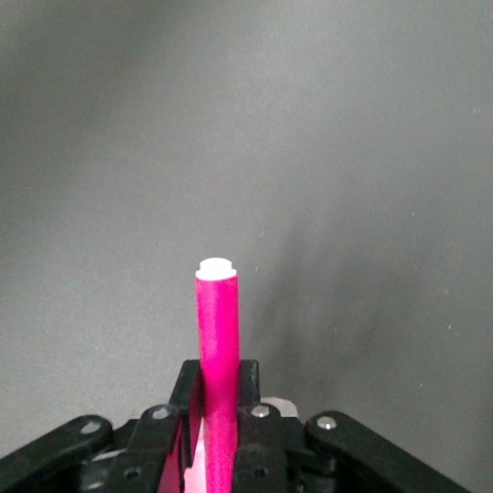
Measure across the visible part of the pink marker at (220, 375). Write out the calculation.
True size ≈ 1.3 cm
Endpoints: (203, 375), (237, 375)
Apparent size = 237 - 203 = 34 px
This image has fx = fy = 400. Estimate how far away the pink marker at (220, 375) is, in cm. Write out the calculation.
Distance from the camera = focal length · true size / apparent size = 400 · 1.3 / 34 = 15.3 cm
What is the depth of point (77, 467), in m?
0.104
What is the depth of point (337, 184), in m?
0.324
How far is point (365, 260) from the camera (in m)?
0.313
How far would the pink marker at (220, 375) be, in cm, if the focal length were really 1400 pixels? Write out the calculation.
Distance from the camera = focal length · true size / apparent size = 1400 · 1.3 / 34 = 53.5 cm
